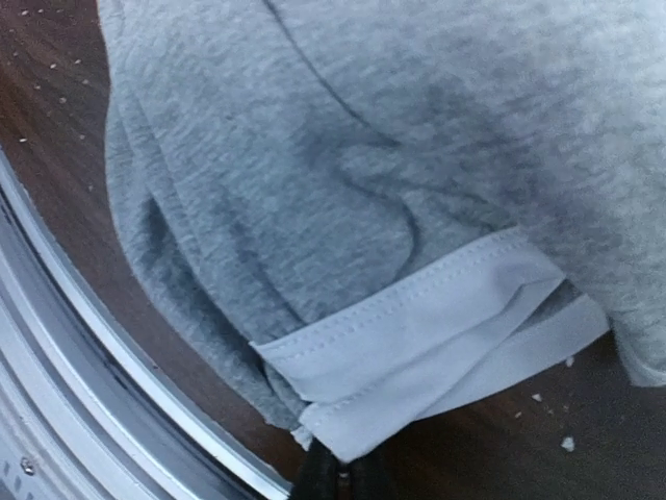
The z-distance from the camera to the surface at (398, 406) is 79 mm.
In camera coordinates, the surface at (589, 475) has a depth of 85 mm.
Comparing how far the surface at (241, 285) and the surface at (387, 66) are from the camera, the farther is the surface at (241, 285).
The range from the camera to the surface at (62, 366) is 107 mm.
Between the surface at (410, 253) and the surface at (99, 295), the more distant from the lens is the surface at (99, 295).
